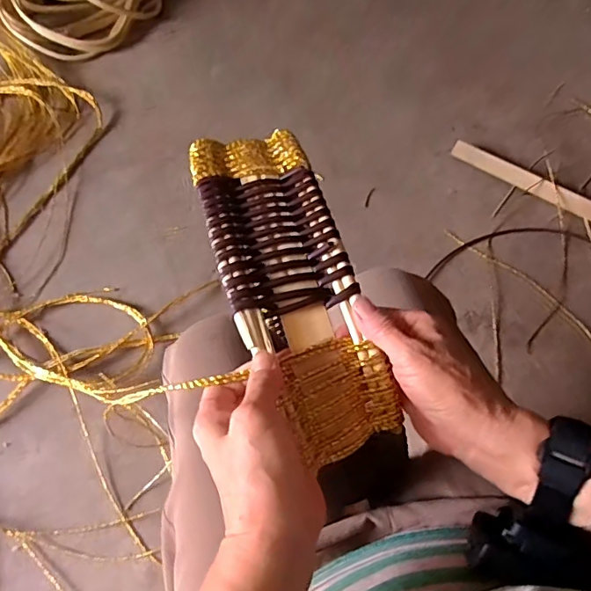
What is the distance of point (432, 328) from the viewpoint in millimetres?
342

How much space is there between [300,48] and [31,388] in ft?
3.746

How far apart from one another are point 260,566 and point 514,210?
110.1 cm

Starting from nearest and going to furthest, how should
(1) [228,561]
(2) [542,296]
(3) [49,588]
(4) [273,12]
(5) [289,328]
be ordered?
(1) [228,561] < (5) [289,328] < (3) [49,588] < (2) [542,296] < (4) [273,12]

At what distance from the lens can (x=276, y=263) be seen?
1.276ft

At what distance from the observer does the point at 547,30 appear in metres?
1.633

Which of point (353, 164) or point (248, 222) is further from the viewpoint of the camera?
point (353, 164)

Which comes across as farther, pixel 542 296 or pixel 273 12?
pixel 273 12

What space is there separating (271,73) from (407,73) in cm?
38.8

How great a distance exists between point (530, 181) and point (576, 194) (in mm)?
105

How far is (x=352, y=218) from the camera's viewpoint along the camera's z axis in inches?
44.63

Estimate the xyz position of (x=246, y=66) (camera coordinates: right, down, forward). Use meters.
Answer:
(-0.137, -0.645, 1.424)

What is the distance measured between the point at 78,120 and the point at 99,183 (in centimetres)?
20.8

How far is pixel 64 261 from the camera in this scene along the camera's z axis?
1073mm

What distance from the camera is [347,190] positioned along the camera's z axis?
1.172 metres

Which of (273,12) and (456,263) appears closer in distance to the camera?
(456,263)

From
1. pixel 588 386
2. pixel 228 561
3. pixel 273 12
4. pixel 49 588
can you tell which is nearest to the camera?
pixel 228 561

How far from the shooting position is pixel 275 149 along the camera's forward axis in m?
0.470

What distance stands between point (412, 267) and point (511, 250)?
218 mm

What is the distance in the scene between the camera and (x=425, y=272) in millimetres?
1080

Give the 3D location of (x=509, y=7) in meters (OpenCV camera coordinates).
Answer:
(0.700, -0.941, 1.654)

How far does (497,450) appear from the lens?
301 millimetres

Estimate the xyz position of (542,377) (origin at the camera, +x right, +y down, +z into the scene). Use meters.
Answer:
(0.455, 0.152, 0.934)
